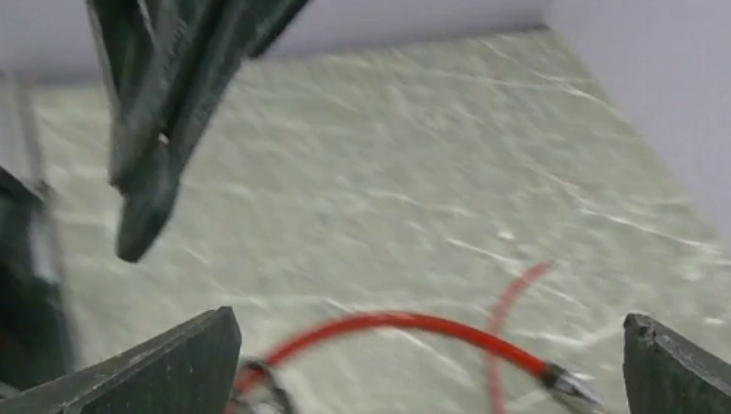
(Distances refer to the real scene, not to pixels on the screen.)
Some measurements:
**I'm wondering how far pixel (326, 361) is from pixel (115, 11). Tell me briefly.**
Around 44.0cm, point to point.

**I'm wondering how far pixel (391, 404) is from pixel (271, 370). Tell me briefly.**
Around 11.1cm, point to point.

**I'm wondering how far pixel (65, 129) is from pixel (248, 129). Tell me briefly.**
Around 18.4cm, point to point.

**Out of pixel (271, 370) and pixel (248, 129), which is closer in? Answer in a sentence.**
The closer one is pixel (271, 370).

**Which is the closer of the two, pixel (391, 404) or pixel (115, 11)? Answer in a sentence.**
Pixel (115, 11) sits closer.

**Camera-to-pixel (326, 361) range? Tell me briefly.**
About 60.3cm from the camera.

